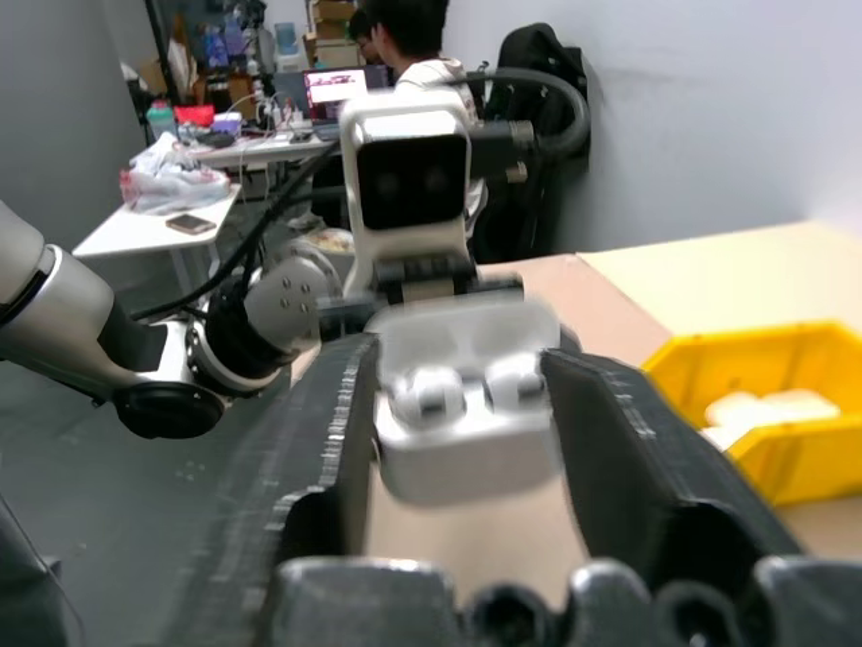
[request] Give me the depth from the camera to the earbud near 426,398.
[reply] 0.122 meters
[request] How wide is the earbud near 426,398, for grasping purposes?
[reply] 0.017 meters
